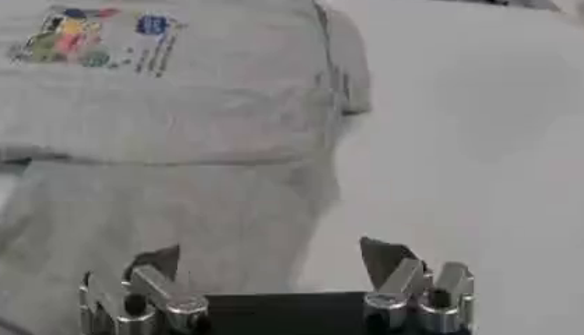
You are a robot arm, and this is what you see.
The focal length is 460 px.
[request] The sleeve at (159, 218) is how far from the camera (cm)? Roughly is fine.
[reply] Estimated at 28 cm.
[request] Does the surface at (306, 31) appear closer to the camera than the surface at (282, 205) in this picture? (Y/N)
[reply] N
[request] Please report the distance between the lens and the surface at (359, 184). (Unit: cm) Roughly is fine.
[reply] I'd say 33 cm.
